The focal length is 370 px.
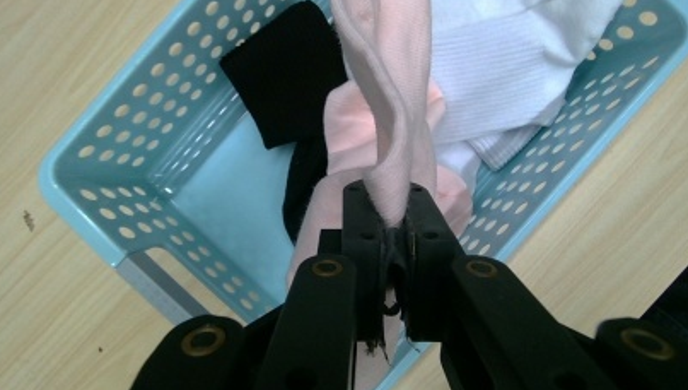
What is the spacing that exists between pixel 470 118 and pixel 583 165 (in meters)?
0.08

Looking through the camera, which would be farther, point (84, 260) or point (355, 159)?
point (84, 260)

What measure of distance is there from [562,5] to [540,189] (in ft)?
0.35

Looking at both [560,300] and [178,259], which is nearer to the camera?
[178,259]

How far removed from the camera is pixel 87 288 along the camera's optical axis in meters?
0.28

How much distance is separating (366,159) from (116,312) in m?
0.22

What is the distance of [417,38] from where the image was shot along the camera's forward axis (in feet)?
0.38

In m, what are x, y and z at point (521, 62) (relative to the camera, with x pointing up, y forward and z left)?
(0.082, 0.225, -0.110)

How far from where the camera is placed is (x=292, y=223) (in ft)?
0.85

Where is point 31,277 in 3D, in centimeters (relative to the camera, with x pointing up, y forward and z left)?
(-6.2, 27.9, 23.3)

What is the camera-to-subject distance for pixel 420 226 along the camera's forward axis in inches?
3.44

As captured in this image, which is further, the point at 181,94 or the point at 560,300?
the point at 560,300

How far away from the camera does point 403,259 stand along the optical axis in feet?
0.29

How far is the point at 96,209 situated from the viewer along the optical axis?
202 millimetres

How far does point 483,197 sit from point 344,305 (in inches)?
8.43

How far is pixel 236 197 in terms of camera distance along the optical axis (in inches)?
10.68

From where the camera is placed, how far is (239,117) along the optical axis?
270 mm
